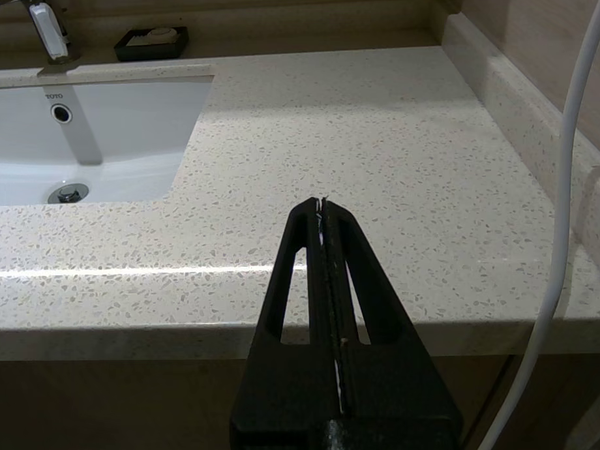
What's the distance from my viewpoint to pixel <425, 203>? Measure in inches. 12.1
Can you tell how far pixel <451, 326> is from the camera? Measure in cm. 23.8
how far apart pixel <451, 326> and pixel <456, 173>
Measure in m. 0.140
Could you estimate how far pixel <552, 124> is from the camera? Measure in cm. 29.7
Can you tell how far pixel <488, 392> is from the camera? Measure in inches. 11.8
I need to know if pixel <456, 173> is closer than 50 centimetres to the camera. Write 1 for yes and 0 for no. 1
